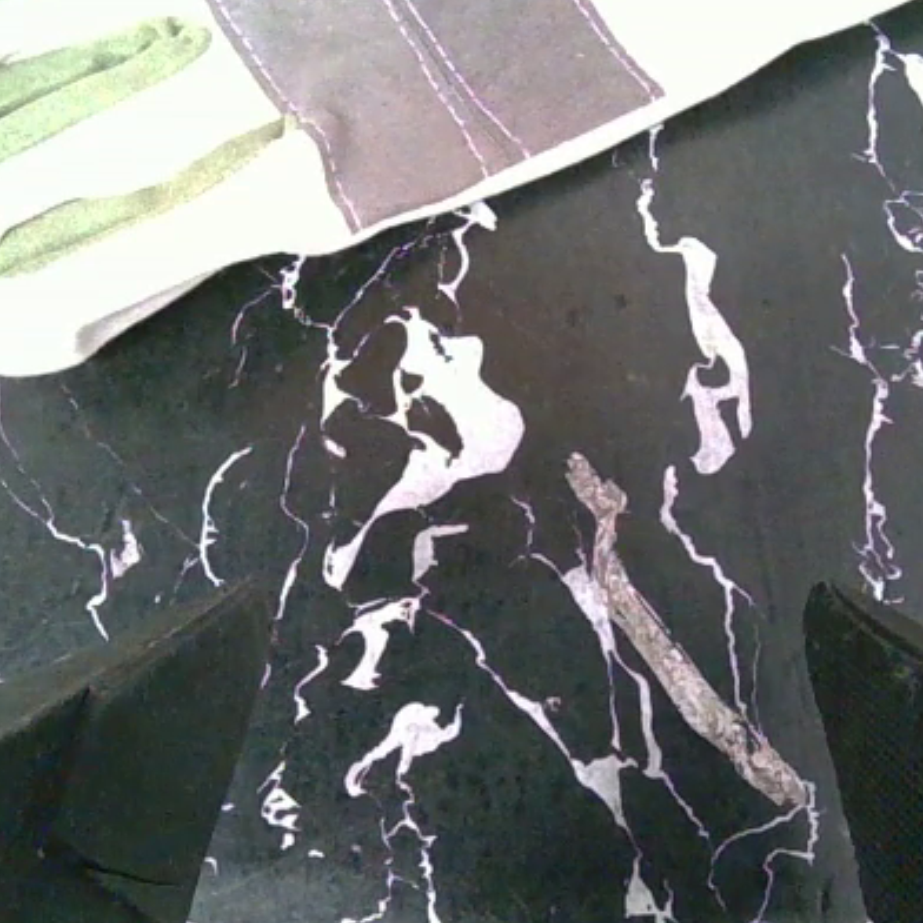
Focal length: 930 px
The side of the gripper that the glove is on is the left.
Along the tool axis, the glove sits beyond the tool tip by 10.5 cm.
